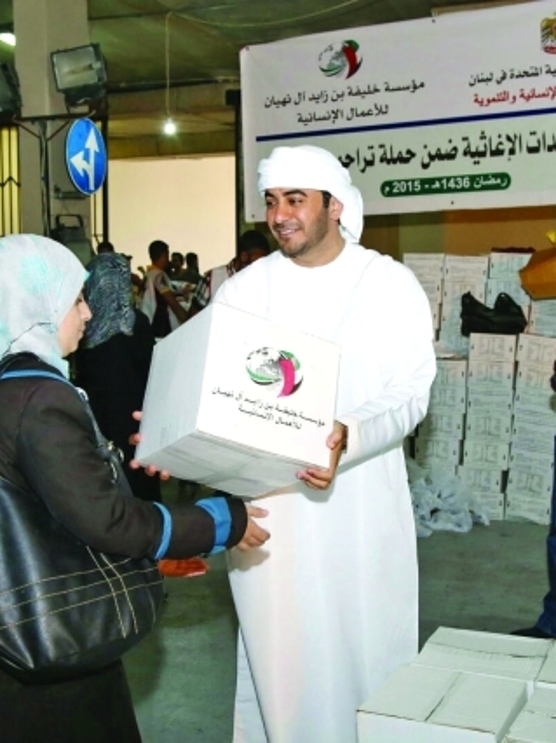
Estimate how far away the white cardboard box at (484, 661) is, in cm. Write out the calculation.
Edges: (429, 637), (540, 669)
Actual size ≈ 23.4 cm
Size in pixels = sqrt((540 - 429)^2 + (669 - 637)^2) = 116 px
Focal length ≈ 1020 px
Depth = focal length * actual size / size in pixels = 1020 * 23.4 / 116 = 205.8 cm
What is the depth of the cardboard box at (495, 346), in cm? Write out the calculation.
Edges: (468, 346), (516, 349)
Actual size ≈ 27.9 cm
Size in pixels = sqrt((516 - 468)^2 + (349 - 346)^2) = 48 px
Depth = focal length * actual size / size in pixels = 1020 * 27.9 / 48 = 592.9 cm
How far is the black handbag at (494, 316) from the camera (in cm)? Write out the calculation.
Edges: (460, 317), (525, 315)
Actual size ≈ 37.9 cm
Size in pixels = sqrt((525 - 460)^2 + (317 - 315)^2) = 65 px
Depth = focal length * actual size / size in pixels = 1020 * 37.9 / 65 = 594.7 cm
